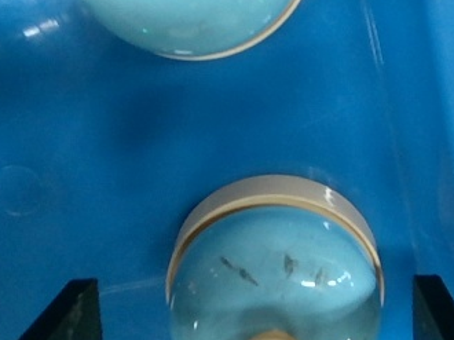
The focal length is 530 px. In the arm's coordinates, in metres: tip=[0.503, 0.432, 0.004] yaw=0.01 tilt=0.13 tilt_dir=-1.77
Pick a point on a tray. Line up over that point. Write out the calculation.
Tray: at (29, 153)
Spot straight below the gripper: (255, 286)
Offset right in the picture ≈ -0.067 m
Offset up in the picture ≈ 0.043 m
Picture right, in the arm's axes = (cos(yaw), sin(yaw)) = (cos(0.01), sin(0.01)) = (1.000, 0.010)
Picture up, in the arm's axes = (-sin(yaw), cos(yaw)) = (-0.010, 1.000)
Move = offset right × picture right + offset up × picture up = -0.067 × (1.000, 0.010) + 0.043 × (-0.010, 1.000) = (-0.067, 0.042) m
Target = tip + move = (0.503, 0.432) + (-0.067, 0.042) = (0.436, 0.474) m
Length of the move = √((-0.067)² + 0.042²) = 0.079 m
Lined up before moving (within 0.02 m)? 0.079 ≥ 0.02, so no
